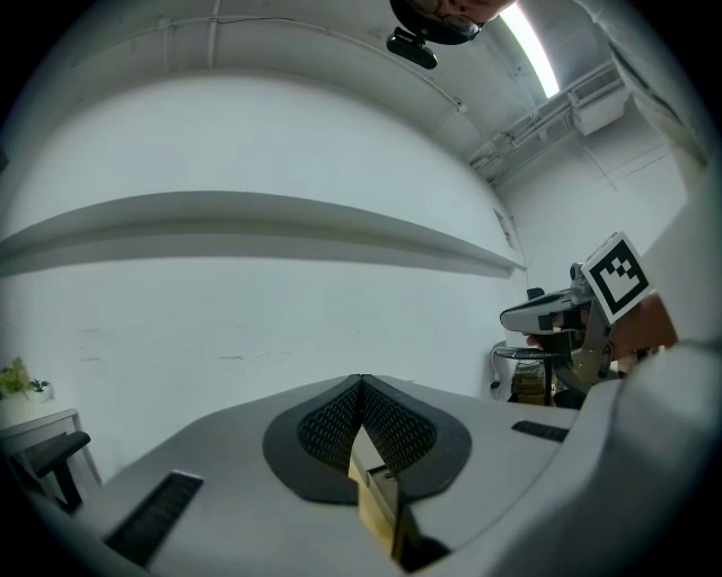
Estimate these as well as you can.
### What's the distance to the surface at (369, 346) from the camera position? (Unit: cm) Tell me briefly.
The range from the camera to the surface at (369, 346) is 67.7 cm.

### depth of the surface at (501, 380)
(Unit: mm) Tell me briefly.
The surface at (501, 380) sits 1121 mm from the camera.

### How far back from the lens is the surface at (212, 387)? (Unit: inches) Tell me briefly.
The estimated depth of the surface at (212, 387) from the camera is 15.5 in.

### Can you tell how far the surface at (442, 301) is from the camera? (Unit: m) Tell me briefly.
From the lens, the surface at (442, 301) is about 0.965 m away.

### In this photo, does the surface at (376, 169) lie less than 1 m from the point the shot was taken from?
Yes

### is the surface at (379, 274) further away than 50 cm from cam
Yes

